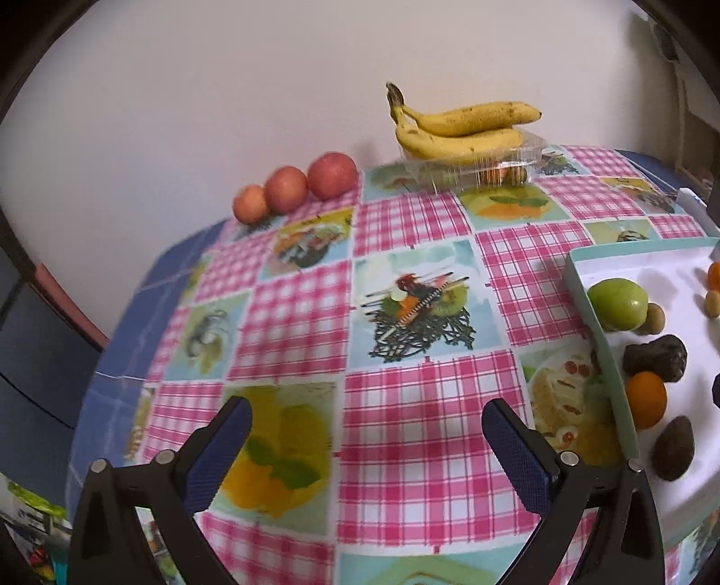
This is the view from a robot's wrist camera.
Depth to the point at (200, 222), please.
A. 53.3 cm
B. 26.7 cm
A

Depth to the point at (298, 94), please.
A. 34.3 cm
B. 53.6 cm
A

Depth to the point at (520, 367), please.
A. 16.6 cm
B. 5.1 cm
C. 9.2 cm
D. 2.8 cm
A

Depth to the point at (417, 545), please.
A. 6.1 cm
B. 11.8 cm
B

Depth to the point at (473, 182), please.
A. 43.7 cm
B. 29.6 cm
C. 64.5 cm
B

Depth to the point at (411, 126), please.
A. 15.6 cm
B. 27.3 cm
B

